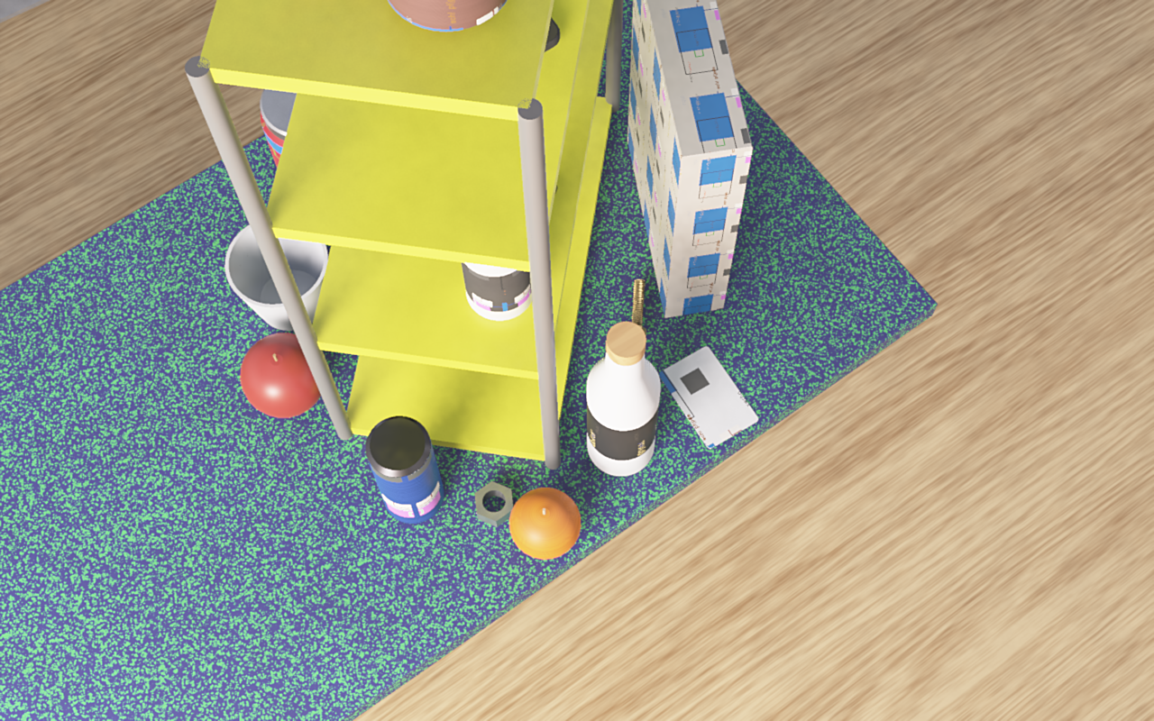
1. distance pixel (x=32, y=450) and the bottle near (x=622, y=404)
roughly 0.55 metres
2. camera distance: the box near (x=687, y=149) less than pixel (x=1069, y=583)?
yep
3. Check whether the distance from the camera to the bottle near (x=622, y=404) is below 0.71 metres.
nope
